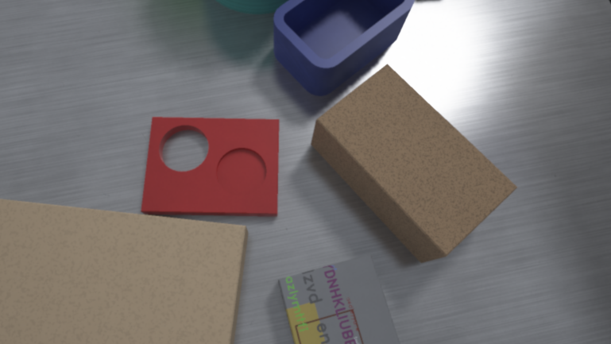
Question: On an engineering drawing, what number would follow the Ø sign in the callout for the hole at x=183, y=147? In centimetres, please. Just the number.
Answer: 3.3

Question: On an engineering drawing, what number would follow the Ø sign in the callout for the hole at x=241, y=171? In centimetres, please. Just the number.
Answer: 3.3

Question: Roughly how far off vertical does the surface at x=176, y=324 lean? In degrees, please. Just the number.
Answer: 90

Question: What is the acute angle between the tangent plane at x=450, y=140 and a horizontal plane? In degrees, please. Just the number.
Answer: 0

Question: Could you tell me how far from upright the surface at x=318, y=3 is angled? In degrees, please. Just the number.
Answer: 0

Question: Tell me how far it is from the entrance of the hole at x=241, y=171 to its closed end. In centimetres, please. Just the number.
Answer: 0.3

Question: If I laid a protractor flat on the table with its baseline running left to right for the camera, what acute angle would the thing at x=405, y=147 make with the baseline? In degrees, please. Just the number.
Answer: 49

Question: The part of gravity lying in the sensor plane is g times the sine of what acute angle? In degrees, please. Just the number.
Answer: 17

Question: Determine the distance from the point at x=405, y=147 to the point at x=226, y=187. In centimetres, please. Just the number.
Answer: 11.6

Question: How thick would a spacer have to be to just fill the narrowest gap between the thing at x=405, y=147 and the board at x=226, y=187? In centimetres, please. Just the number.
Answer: 2.2

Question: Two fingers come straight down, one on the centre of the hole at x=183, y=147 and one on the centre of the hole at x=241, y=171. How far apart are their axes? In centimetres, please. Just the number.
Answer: 4.2

